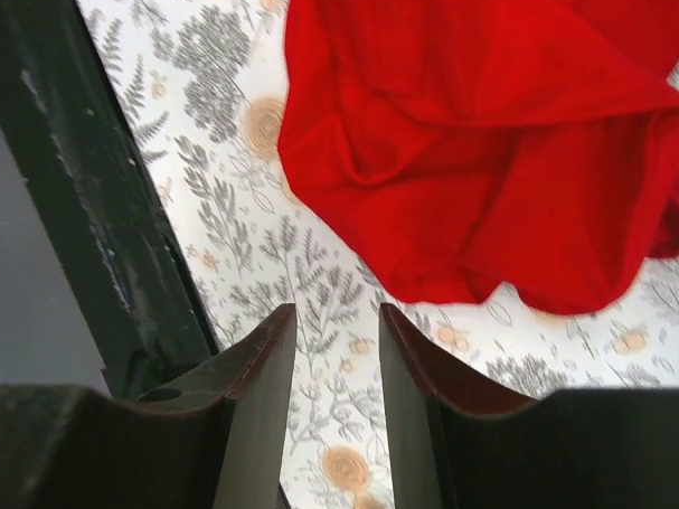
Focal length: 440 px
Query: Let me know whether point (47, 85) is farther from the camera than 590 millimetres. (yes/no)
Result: No.
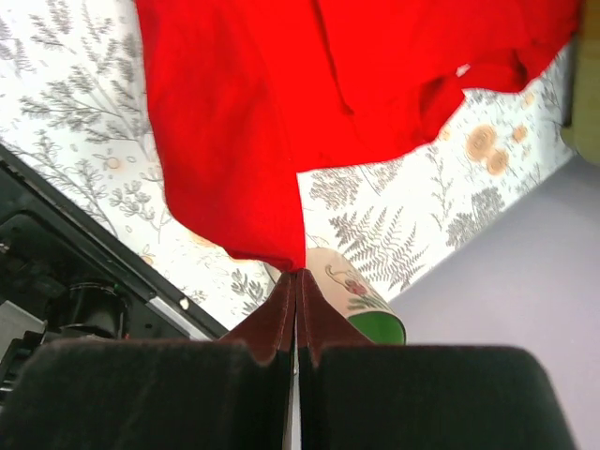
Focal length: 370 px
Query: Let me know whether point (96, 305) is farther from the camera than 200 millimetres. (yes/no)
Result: Yes.
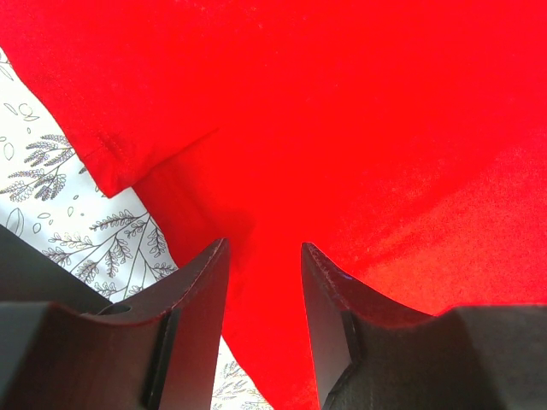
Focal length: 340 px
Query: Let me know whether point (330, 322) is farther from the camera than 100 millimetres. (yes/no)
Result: No.
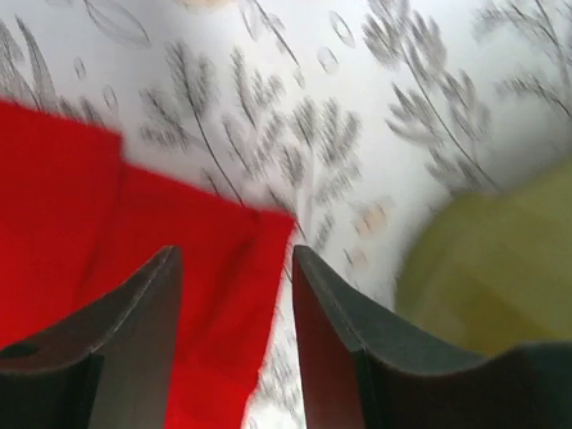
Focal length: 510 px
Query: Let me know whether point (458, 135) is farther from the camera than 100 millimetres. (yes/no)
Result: Yes.
